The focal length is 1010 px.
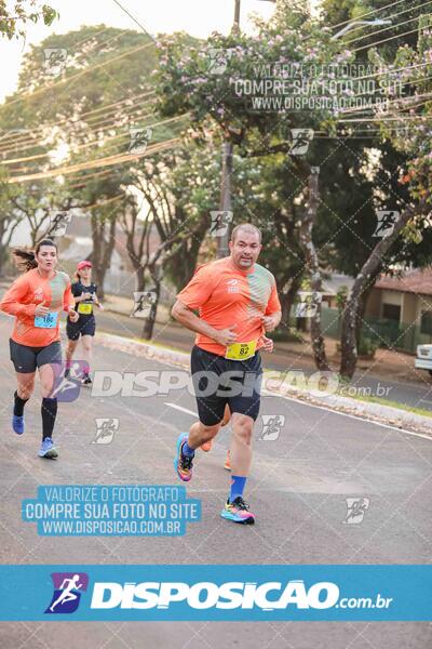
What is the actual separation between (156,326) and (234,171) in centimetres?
1514

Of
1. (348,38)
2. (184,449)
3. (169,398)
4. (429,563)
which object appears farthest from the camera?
(348,38)

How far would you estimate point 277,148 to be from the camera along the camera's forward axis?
21.9 m

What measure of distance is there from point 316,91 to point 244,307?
12.6 metres

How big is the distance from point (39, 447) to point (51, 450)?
615 mm

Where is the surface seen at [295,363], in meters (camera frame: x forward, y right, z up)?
(33.06, 2.59, -1.28)

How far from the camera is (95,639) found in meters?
5.09

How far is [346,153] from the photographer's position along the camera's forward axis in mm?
29031

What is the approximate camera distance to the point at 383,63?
19125 mm

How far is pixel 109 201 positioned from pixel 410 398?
902 inches

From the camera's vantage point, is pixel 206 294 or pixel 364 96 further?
pixel 364 96

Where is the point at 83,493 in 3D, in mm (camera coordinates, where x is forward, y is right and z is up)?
(7824, -1020, -1303)

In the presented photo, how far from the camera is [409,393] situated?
25.9 meters

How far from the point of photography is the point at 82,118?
4459 centimetres

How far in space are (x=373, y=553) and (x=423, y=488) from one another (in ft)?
7.51

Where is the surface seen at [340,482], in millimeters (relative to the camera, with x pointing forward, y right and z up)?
(8945, 1100, -1395)

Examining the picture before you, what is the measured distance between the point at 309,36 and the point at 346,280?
131ft

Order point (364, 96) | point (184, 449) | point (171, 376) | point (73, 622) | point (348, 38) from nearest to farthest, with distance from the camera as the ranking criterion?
point (73, 622) < point (184, 449) < point (171, 376) < point (364, 96) < point (348, 38)

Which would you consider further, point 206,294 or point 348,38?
point 348,38

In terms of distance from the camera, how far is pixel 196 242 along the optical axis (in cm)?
4659

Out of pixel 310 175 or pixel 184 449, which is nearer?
pixel 184 449

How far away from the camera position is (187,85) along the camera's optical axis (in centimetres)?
1945

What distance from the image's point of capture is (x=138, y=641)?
510 centimetres
